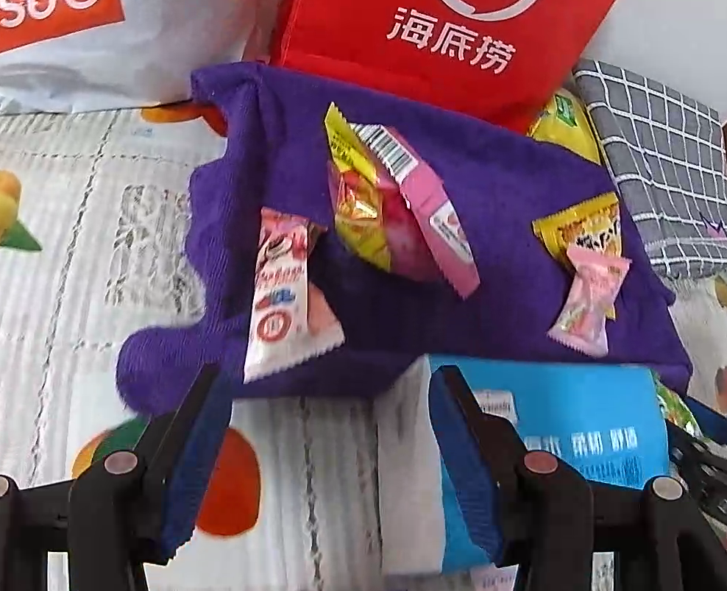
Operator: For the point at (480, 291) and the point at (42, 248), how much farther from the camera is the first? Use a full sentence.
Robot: The offset in depth of the point at (480, 291) relative to the point at (42, 248) is 8.6 centimeters.
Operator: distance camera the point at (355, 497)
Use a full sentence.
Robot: The camera is separated from the point at (355, 497) by 19.2 centimeters.
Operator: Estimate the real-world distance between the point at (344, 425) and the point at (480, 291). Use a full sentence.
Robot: As the crow flies, the point at (344, 425) to the point at (480, 291) is 12.5 centimeters.
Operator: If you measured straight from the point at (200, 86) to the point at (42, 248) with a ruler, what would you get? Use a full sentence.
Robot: The vector from the point at (200, 86) to the point at (42, 248) has a length of 14.0 centimeters.
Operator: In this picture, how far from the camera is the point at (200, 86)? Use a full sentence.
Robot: Seen from the camera, the point at (200, 86) lies at a depth of 25.0 centimeters.
